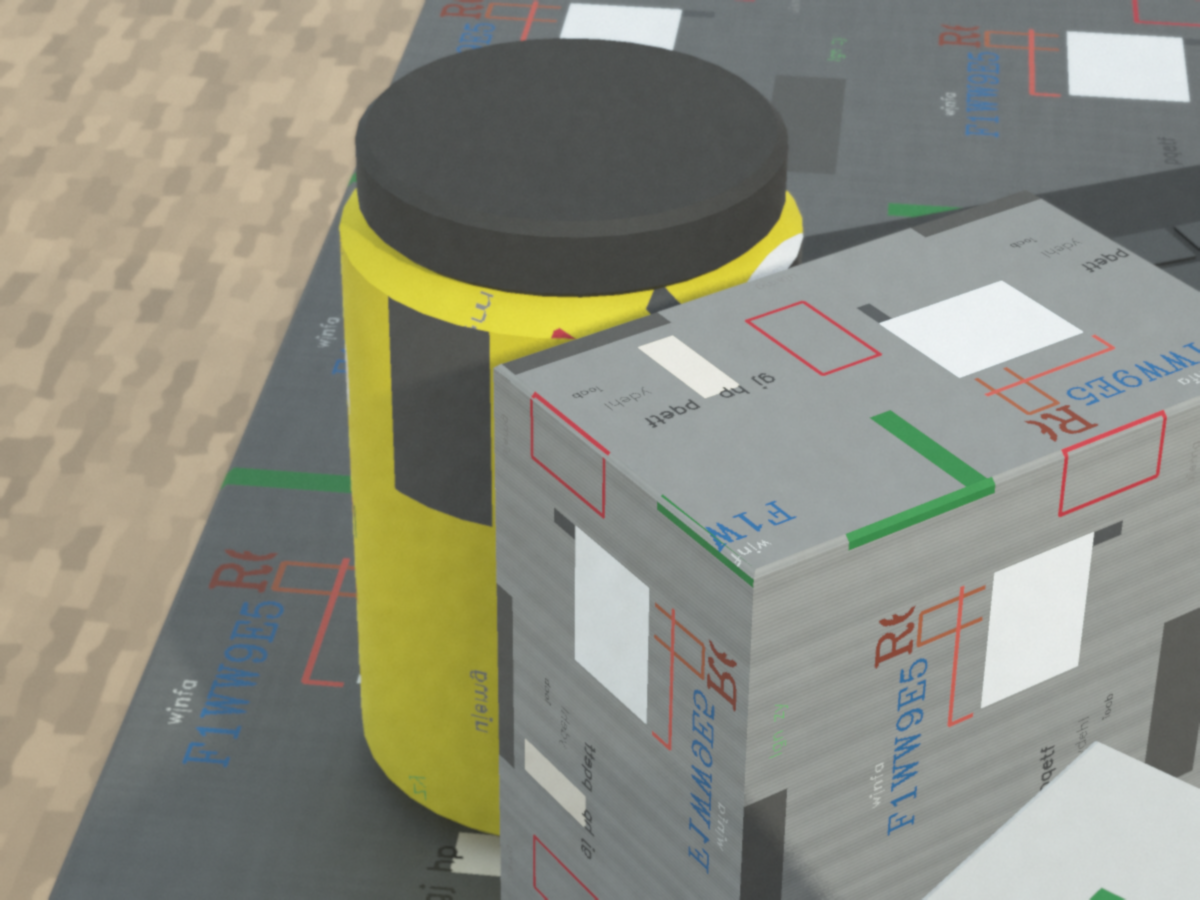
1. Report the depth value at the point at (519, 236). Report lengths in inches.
19.4
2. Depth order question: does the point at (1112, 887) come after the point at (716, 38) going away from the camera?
No
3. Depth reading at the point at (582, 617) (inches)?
15.6
